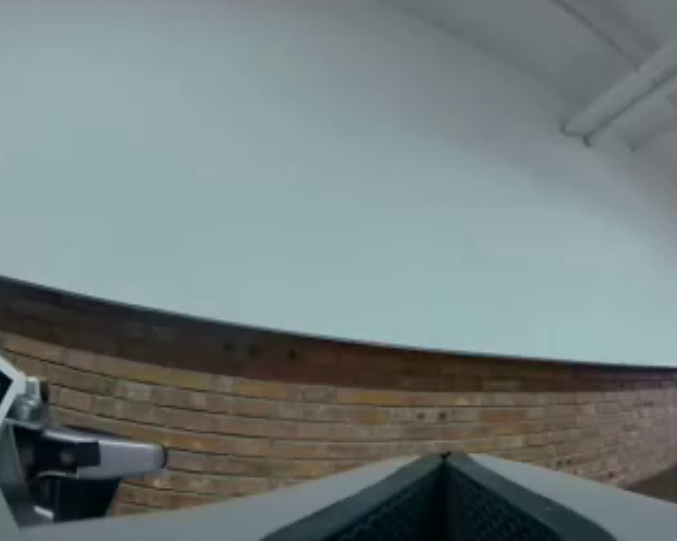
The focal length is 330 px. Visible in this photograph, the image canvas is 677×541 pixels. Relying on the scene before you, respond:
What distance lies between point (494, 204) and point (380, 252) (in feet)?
1.86

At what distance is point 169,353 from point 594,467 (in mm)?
1829

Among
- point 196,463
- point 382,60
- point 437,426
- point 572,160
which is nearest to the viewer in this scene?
point 196,463

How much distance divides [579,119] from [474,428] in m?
1.74

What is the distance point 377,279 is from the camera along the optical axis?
3.430 feet

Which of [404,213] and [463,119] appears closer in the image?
[404,213]

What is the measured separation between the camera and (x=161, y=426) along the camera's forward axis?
3.065 ft

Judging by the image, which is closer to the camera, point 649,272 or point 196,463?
point 196,463

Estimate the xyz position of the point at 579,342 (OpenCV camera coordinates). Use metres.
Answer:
(1.008, 0.314, 1.138)

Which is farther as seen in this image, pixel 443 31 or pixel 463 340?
pixel 443 31

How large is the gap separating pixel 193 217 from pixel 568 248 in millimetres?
1494

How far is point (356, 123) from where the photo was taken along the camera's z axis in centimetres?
120.9

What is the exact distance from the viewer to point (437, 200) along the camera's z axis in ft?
3.90

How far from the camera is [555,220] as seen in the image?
131.1 cm

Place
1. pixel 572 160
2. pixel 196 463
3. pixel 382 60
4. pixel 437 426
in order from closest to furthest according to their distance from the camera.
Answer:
pixel 196 463 < pixel 437 426 < pixel 382 60 < pixel 572 160

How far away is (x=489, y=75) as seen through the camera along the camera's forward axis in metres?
1.51

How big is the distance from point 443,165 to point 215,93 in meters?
0.87

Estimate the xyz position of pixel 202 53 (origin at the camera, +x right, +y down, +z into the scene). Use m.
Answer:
(-0.536, -0.770, 1.142)

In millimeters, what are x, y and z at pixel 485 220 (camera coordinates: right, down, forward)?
(566, -208, 1215)

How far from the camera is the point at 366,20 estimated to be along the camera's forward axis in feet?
4.60

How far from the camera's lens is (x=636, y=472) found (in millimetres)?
1132

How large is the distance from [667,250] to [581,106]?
3.945ft

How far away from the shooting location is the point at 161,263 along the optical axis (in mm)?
929
